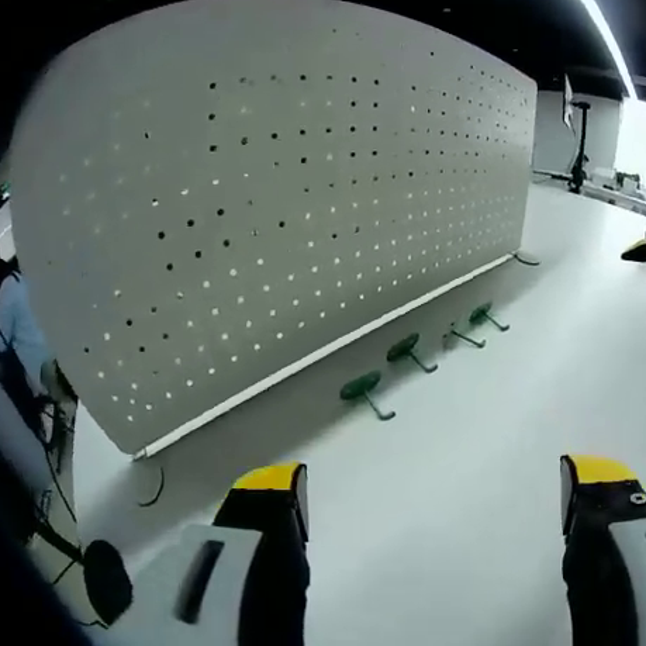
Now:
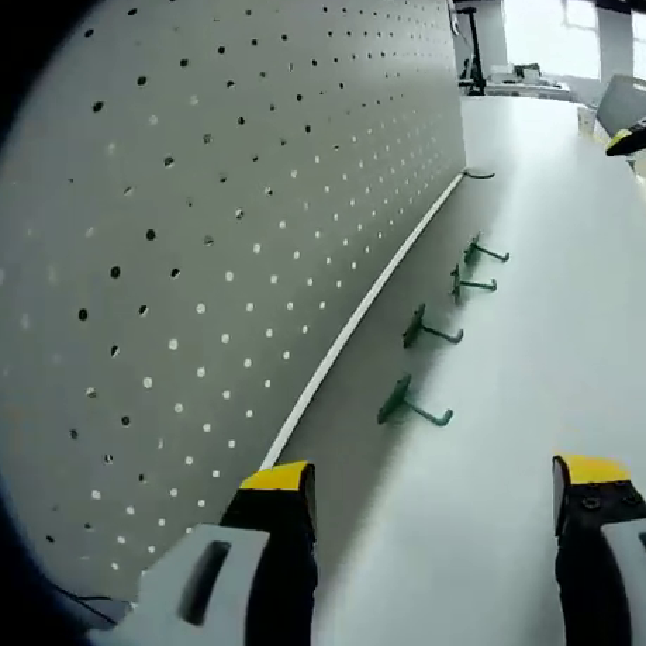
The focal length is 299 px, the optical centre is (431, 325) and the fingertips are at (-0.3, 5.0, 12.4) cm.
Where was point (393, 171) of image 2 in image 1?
[438, 230]
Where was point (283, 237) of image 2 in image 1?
[309, 252]
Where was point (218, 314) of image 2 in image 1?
[242, 282]
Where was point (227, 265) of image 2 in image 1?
[261, 254]
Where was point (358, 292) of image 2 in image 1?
[359, 318]
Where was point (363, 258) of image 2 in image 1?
[373, 294]
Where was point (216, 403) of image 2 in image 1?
[214, 337]
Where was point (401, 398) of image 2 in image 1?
[365, 391]
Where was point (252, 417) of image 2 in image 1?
[236, 362]
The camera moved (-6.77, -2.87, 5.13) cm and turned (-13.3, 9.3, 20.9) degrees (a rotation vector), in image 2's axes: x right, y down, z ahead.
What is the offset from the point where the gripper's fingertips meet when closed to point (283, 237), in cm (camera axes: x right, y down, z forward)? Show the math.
In image 1: (309, 252)
Lens distortion: too large to triangulate
Depth by eye ≈ 17.6 cm
Right of the camera ≈ -9.9 cm
Down from the camera ≈ -5.9 cm
From the fingertips = (right, down, depth) − fingertips = (-9.9, -5.9, 17.6) − (-0.3, 5.0, 12.4) = (-9.6, -10.9, 5.2) cm
Would closing now pinch that exact spot? no
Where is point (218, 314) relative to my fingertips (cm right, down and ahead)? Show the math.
In image 1: (242, 282)
Lens distortion: too large to triangulate
Depth by eye ≈ 14.0 cm
Right of the camera ≈ -12.3 cm
Down from the camera ≈ -0.6 cm
From the fingertips = (right, down, depth) − fingertips = (-12.3, -0.6, 14.0) − (-0.3, 5.0, 12.4) = (-12.0, -5.6, 1.6) cm
Would closing now pinch that exact spot? no
